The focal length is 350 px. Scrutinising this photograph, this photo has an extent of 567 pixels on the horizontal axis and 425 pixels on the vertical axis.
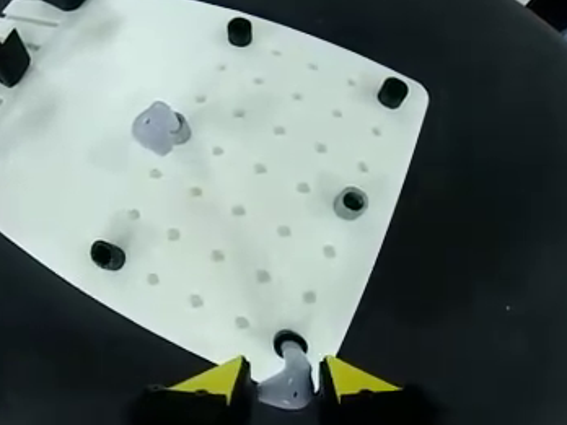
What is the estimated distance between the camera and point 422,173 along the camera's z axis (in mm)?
155

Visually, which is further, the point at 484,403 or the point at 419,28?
the point at 419,28

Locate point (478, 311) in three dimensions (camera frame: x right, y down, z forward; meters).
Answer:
(0.093, 0.047, 0.142)

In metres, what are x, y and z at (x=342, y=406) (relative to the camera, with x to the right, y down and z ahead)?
(0.015, 0.050, 0.078)

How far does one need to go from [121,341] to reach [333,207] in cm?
10.7

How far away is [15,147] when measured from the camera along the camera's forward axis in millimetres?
138

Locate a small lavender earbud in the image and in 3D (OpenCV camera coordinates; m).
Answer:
(285, 385), at (0.000, 0.049, 0.089)

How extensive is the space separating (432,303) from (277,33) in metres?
0.153

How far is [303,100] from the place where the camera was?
153 mm

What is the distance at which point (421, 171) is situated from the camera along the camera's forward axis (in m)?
0.156

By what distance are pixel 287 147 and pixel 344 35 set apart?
0.082 m

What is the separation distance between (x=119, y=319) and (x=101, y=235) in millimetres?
37

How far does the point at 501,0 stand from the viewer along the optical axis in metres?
0.198

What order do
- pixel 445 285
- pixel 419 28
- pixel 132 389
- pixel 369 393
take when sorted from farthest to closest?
pixel 419 28, pixel 445 285, pixel 132 389, pixel 369 393

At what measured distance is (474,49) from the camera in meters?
0.179

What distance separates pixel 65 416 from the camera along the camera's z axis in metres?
0.117

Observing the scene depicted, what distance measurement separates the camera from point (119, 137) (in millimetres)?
143

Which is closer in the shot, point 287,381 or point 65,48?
point 287,381
